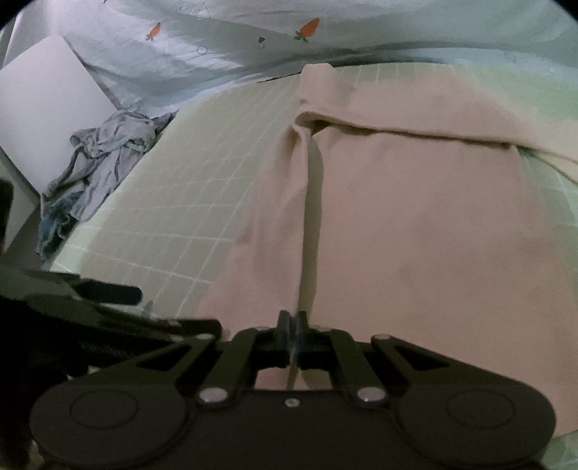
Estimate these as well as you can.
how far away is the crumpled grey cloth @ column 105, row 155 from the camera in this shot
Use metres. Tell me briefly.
About 0.549 m from the camera.
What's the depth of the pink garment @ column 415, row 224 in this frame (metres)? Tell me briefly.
Maybe 0.191 m.
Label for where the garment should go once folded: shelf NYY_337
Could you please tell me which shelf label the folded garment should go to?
It should go to shelf NYY_337.
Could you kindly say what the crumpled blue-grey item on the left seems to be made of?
It seems to be made of fabric.
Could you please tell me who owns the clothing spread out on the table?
I'm sorry, but I can't tell who owns it from the photo.
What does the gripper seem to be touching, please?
The edge of the pink fabric.
